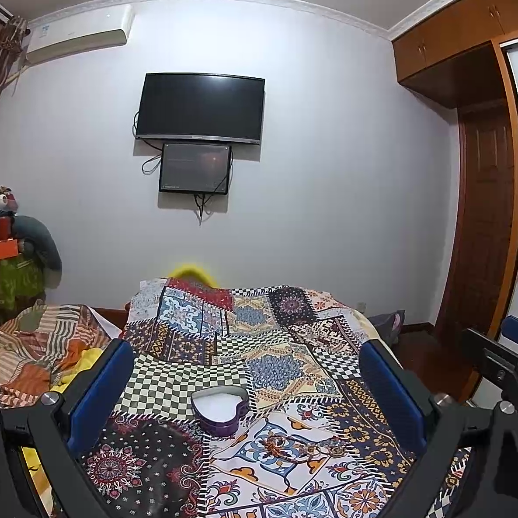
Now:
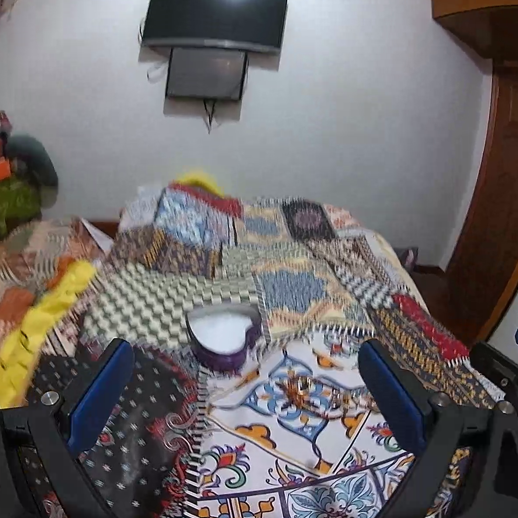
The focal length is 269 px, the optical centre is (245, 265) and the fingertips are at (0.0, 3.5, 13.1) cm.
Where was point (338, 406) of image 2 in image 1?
[305, 454]
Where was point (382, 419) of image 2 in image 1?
[338, 461]
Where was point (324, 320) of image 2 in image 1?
[298, 394]
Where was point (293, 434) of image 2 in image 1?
[270, 472]
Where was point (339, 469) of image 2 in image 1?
[301, 492]
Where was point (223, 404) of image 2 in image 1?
[221, 457]
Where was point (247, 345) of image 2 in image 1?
[238, 417]
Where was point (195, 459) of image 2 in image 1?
[202, 491]
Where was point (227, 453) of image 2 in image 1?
[224, 485]
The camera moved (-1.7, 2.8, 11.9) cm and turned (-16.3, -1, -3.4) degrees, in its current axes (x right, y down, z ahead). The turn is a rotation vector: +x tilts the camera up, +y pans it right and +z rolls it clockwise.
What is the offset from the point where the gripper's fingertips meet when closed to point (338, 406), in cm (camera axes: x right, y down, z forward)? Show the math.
Match in image 1: (305, 454)
Lens distortion: too large to triangulate
Depth by eye ≈ 22.4 cm
Right of the camera ≈ 9.0 cm
Down from the camera ≈ 13.7 cm
From the fingertips = (right, down, depth) − fingertips = (9.0, 13.7, 22.4) − (0.0, 3.5, 13.1) = (9.0, 10.2, 9.3) cm
Between the fingers? no
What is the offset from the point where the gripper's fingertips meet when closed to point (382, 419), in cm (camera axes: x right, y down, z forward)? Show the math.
Match in image 1: (338, 461)
Lens distortion: too large to triangulate
Depth by eye ≈ 19.9 cm
Right of the camera ≈ 12.9 cm
Down from the camera ≈ 14.6 cm
From the fingertips = (right, down, depth) − fingertips = (12.9, 14.6, 19.9) − (0.0, 3.5, 13.1) = (12.9, 11.1, 6.8) cm
Between the fingers? no
